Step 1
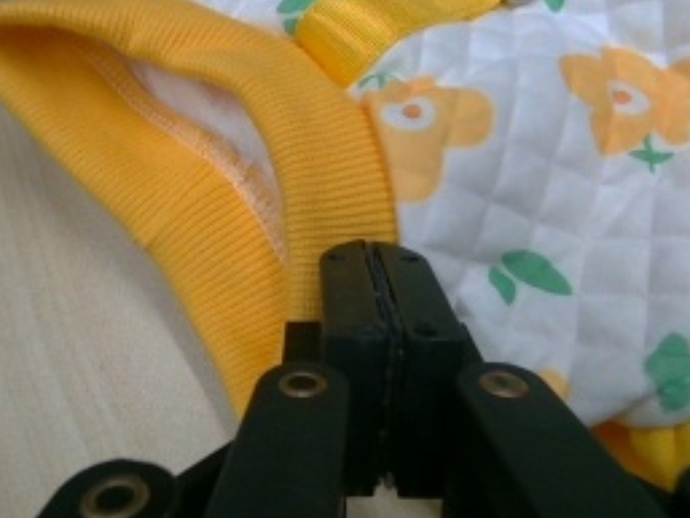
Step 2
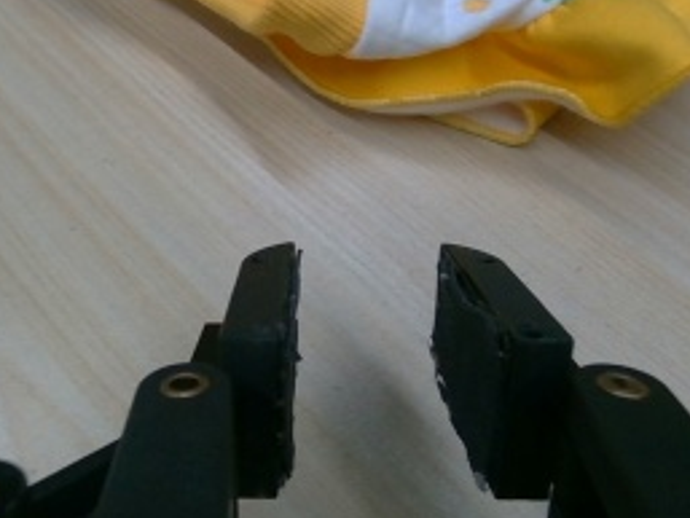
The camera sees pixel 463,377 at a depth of 8.6 cm.
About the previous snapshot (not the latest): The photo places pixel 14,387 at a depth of 12.7 cm.
